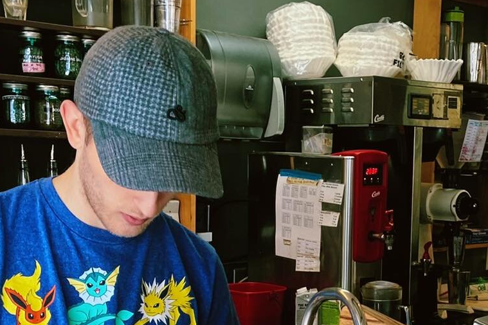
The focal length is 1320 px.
<question>Quick check: the gray plaid baseball cap at pixel (152, 112) wider than 0.27 ft? (Y/N)</question>
<answer>Y</answer>
<question>What's the distance to the white paper towel dispenser at pixel (245, 84) from the camera position, in feet?</question>
<answer>12.4 ft</answer>
<question>What depth would a depth sensor at the camera report for the gray plaid baseball cap at pixel (152, 112), in feet?</question>
<answer>5.8 ft</answer>
